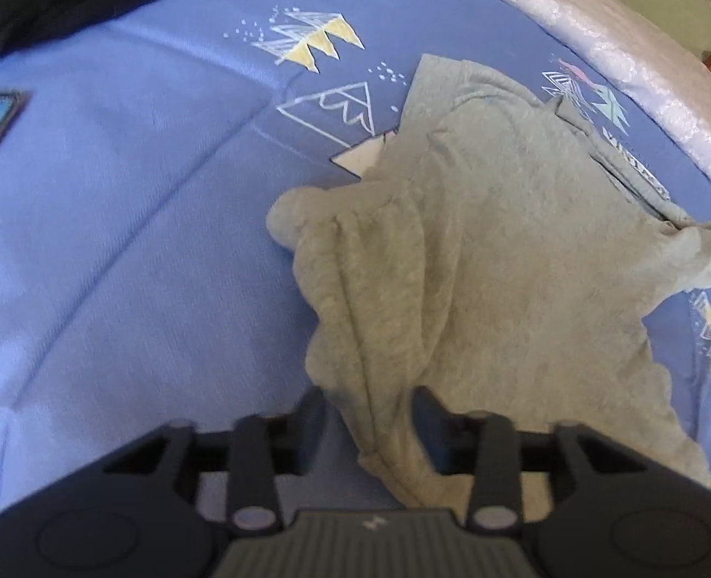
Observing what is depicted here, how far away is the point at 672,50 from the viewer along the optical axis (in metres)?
0.83

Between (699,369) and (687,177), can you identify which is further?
(687,177)

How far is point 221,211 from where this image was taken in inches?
8.57

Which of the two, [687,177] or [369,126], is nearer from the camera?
[369,126]

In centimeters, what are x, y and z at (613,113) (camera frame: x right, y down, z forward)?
(42.6, -29.9, 54.2)

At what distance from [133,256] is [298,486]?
5.40 inches

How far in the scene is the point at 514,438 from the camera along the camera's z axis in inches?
3.27

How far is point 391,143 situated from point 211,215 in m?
0.15

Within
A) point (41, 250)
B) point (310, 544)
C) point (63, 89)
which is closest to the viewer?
point (310, 544)

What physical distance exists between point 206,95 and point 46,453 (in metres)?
0.24

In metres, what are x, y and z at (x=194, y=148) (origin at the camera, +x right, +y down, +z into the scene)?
(-0.100, -0.087, 0.230)

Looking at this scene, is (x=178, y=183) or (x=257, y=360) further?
(x=178, y=183)

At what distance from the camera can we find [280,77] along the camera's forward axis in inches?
11.31

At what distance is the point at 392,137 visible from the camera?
0.975 feet

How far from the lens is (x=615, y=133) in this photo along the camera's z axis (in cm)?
50.2

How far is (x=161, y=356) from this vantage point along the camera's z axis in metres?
0.17

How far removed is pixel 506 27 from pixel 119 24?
21.69 inches

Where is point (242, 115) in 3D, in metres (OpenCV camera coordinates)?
(-0.078, -0.118, 0.256)

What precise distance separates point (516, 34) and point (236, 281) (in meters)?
0.61

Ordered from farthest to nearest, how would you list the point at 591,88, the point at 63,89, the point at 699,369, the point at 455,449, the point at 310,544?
the point at 591,88 > the point at 699,369 > the point at 63,89 > the point at 455,449 > the point at 310,544

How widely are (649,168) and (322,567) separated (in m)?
0.69

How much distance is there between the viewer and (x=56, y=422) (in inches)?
5.45

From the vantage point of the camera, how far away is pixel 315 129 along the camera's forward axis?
274mm
